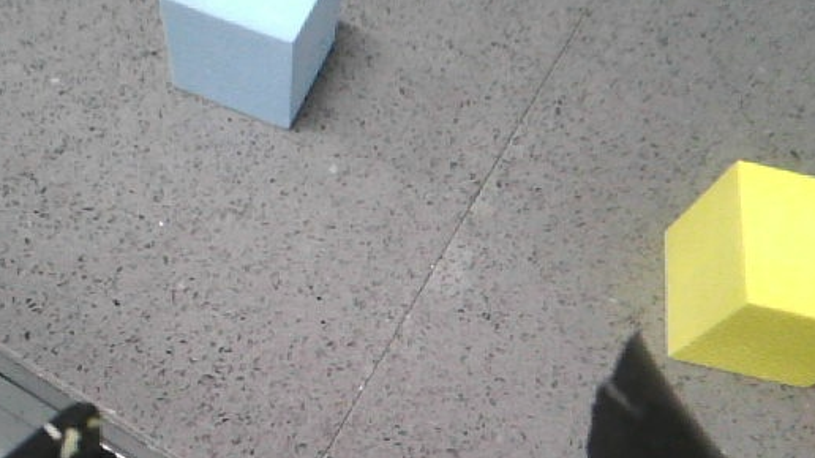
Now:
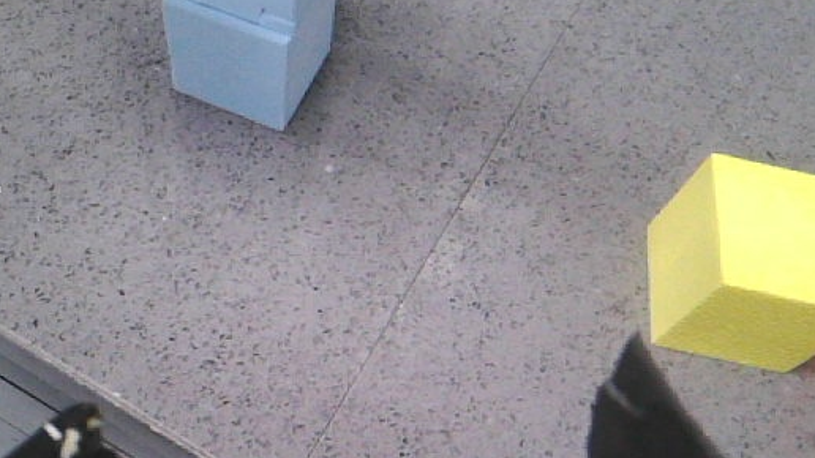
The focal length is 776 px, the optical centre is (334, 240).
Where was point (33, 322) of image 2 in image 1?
[25, 335]
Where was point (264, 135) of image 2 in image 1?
[265, 132]
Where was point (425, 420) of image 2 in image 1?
[432, 439]
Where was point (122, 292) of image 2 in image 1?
[117, 303]
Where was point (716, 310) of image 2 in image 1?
[737, 326]
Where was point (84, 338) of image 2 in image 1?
[78, 352]
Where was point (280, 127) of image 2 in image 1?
[284, 125]
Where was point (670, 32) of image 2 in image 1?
[692, 20]
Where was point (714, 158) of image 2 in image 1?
[740, 167]
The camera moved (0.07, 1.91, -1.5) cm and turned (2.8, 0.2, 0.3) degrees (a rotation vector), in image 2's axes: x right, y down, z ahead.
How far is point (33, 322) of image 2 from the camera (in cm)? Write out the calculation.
Match in image 1: (25, 335)
Lens distortion: small
With the camera's turn undone = (25, 335) rotated by (-2.8, -0.2, -0.3) degrees = (20, 376)
Shift in y = 376 - 322 = 54 px
Pixels from centre = 376 - 240 = 136 px
Depth = (focal length · move down - pixels from centre · move ahead) / shift = (776 · 1.91 - 136 · (-1.5)) / 54 = (1482.16 - (-204)) / 54 = 1686.16 / 54 = 31.2 cm
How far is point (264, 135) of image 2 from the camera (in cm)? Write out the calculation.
Match in image 1: (265, 132)
Lens distortion: small
With the camera's turn undone = (265, 132) rotated by (-2.8, -0.2, -0.3) degrees = (262, 171)
Shift in y = 171 - 135 = 36 px
Pixels from centre = 171 - 240 = -69 px
Depth = (focal length · move down - pixels from centre · move ahead) / shift = (776 · 1.91 - (-69) · (-1.5)) / 36 = (1482.16 - 103.5) / 36 = 1378.66 / 36 = 38.3 cm
